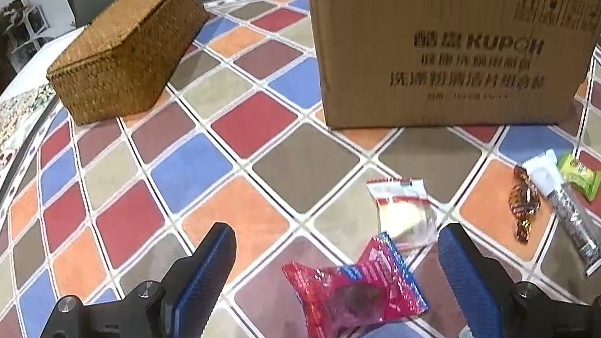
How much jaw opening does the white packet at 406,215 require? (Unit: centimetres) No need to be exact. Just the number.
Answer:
4
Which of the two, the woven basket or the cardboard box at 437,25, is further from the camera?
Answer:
woven basket
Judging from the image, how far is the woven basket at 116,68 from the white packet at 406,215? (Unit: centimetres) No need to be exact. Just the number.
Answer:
32
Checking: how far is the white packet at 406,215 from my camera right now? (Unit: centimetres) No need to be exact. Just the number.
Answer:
20
